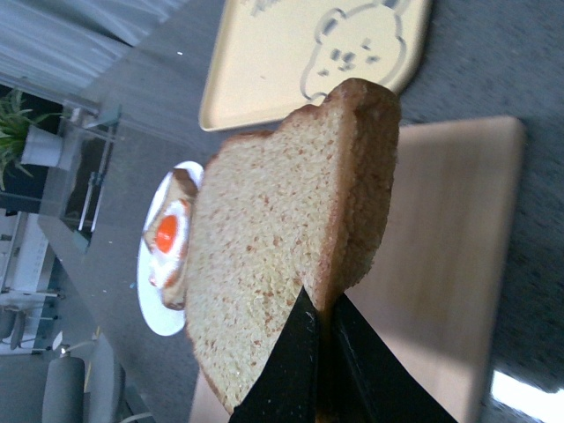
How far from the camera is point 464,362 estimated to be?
16.3cm

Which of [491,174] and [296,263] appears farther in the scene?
[491,174]

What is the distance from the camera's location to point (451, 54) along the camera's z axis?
8.40 inches

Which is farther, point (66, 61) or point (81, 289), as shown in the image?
point (66, 61)

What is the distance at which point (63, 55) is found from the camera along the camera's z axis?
1122 mm

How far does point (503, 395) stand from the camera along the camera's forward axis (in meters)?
0.160

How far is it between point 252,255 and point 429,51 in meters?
0.188

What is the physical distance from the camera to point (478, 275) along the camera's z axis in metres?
0.166

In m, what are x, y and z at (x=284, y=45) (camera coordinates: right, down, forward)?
(0.002, -0.171, 0.350)

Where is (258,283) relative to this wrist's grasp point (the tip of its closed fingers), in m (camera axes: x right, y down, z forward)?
(-0.016, 0.001, 0.021)

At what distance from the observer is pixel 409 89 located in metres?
0.232

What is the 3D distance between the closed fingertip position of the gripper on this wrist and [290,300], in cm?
0.7

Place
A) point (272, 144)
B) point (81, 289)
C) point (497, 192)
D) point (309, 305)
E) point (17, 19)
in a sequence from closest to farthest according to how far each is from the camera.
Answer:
point (309, 305), point (272, 144), point (497, 192), point (81, 289), point (17, 19)

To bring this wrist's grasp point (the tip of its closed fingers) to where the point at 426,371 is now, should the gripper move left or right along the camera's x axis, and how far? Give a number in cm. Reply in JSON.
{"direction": "right", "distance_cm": 6.4}

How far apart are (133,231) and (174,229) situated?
30.9 cm

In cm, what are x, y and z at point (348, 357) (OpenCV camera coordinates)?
(1.4, 3.0, 7.3)

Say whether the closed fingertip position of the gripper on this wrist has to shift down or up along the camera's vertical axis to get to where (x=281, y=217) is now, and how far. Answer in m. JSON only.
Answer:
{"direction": "up", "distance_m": 0.022}

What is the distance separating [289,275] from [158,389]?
0.414m

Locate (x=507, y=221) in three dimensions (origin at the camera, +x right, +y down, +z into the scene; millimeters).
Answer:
(108, 3, 167)

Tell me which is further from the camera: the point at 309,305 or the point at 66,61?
the point at 66,61

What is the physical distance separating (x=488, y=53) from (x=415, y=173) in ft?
0.258

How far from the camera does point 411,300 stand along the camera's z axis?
188 millimetres

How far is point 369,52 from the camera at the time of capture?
0.259 metres

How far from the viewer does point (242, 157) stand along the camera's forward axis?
0.500 feet

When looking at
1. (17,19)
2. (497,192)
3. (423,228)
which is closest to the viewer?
(497,192)

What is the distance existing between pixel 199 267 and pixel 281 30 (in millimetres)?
288

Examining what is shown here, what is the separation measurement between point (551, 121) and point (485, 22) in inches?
2.99
